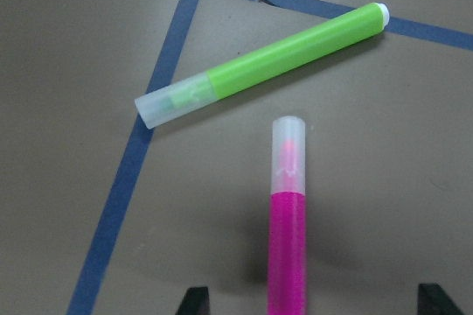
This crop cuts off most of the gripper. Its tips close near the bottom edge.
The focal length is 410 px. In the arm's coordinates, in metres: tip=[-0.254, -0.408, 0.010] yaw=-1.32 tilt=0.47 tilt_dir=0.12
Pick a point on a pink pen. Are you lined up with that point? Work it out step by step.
Pink pen: at (286, 240)
Where the gripper would land: (308, 301)
Error right in the picture: about -0.009 m
Error up in the picture: about 0.025 m
Picture right, in the arm's axes = (cos(yaw), sin(yaw)) = (cos(-1.32), sin(-1.32)) = (0.248, -0.969)
Picture up, in the arm's axes = (-sin(yaw), cos(yaw)) = (0.969, 0.248)
Move = error right * picture right + error up * picture up = -0.009 * (0.248, -0.969) + 0.025 * (0.969, 0.248) = (0.022, 0.015) m
New position = tip + move = (-0.254, -0.408) + (0.022, 0.015) = (-0.232, -0.393) m
Length of the move = sqrt(0.022^2 + 0.015^2) = 0.027 m
Lined up (within 0.02 m)? 0.027 >= 0.02, so no
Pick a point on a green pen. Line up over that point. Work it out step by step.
Green pen: at (222, 80)
Where the gripper would land: (308, 301)
Error right in the picture: about -0.038 m
Error up in the picture: about 0.098 m
Picture right, in the arm's axes = (cos(yaw), sin(yaw)) = (cos(-1.32), sin(-1.32)) = (0.248, -0.969)
Picture up, in the arm's axes = (-sin(yaw), cos(yaw)) = (0.969, 0.248)
Move = error right * picture right + error up * picture up = -0.038 * (0.248, -0.969) + 0.098 * (0.969, 0.248) = (0.086, 0.061) m
New position = tip + move = (-0.254, -0.408) + (0.086, 0.061) = (-0.168, -0.347) m
Length of the move = sqrt(0.086^2 + 0.061^2) = 0.105 m
Lined up before moving (within 0.02 m)? 0.105 >= 0.02, so no
